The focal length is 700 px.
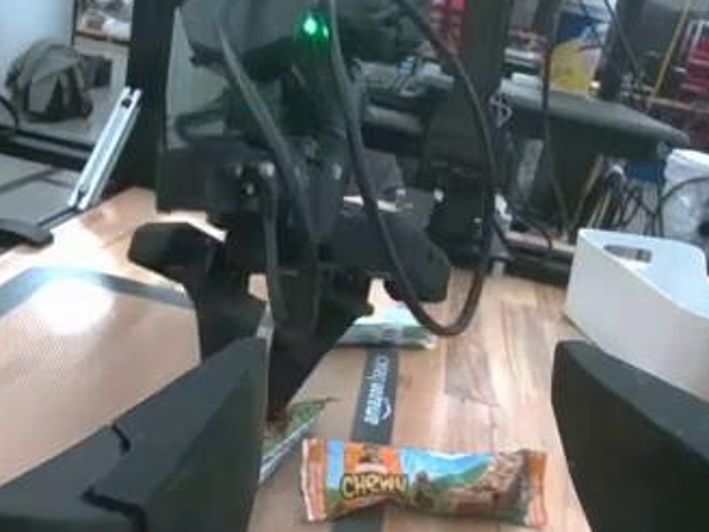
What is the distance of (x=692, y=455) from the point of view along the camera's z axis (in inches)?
2.84

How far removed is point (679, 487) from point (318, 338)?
30.0 cm

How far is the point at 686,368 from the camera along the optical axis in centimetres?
52.7

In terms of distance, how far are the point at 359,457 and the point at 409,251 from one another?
110 millimetres

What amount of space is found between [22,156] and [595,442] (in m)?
0.82

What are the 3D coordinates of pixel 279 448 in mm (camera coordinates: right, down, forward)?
(-42, 102, 395)

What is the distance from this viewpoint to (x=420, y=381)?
505 millimetres

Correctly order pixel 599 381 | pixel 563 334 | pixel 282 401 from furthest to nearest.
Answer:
pixel 563 334 > pixel 282 401 > pixel 599 381

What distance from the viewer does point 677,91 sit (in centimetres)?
443.7

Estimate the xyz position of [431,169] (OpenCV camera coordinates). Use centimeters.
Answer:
(8.1, -10.2, 74.4)

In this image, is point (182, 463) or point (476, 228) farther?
point (476, 228)

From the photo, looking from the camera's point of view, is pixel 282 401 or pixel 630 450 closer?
pixel 630 450

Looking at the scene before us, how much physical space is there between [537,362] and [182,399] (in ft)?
1.71

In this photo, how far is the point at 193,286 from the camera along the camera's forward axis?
38.7 centimetres

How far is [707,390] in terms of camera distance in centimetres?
52.7

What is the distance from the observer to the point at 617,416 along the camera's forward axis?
0.09 metres

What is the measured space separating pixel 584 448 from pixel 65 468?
0.216 ft

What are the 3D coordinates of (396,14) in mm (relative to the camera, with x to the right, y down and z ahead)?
(23, -139, 384)

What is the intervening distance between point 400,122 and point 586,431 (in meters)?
0.67

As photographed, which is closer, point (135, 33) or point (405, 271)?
point (405, 271)

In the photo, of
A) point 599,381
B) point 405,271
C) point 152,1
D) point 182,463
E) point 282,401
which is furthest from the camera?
point 152,1

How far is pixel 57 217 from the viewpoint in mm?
651

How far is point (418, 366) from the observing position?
1.723ft
